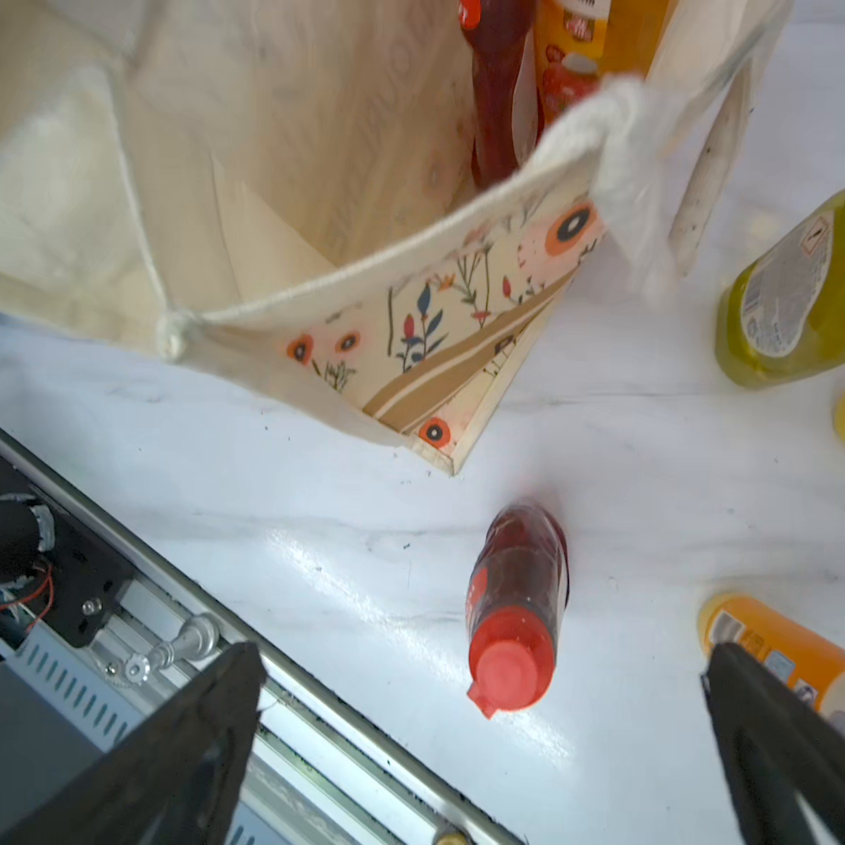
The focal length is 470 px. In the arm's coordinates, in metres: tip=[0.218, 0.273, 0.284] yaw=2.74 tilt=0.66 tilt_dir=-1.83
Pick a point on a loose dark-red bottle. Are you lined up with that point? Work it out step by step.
Loose dark-red bottle: at (517, 585)
Spot straight below the gripper: (509, 589)
Error right in the picture ≈ 0.002 m
Error up in the picture ≈ 0.000 m
Picture right, in the arm's axes = (cos(yaw), sin(yaw)) = (cos(2.74), sin(2.74)) = (-0.920, 0.391)
Picture up, in the arm's axes = (-sin(yaw), cos(yaw)) = (-0.391, -0.920)
Move = error right · picture right + error up · picture up = 0.002 · (-0.920, 0.391) + 0.000 · (-0.391, -0.920) = (-0.002, 0.001) m
New position = tip + move = (0.218, 0.273) + (-0.002, 0.001) = (0.216, 0.274) m
Distance to move = √((-0.002)² + 0.001²) = 0.002 m
Lined up (within 0.02 m)? 0.002 < 0.02, so yes
